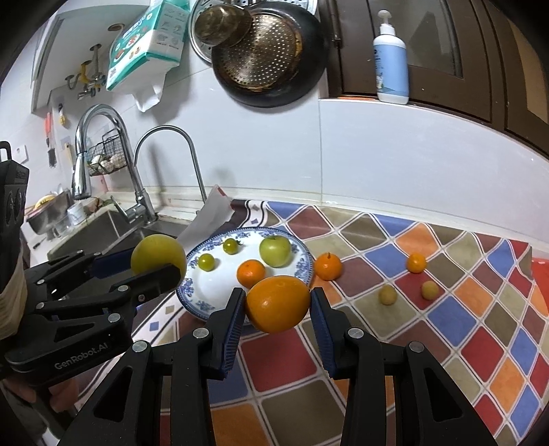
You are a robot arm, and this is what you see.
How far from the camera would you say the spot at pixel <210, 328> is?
The spot at pixel <210, 328> sits about 3.1 in away.

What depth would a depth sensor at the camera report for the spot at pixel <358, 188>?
Roughly 14.8 in.

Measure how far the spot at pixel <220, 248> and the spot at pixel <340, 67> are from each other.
Close to 17.0 in.

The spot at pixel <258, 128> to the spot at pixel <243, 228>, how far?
Roughly 8.1 in.

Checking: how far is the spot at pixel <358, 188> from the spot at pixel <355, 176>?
roughly 0.9 in

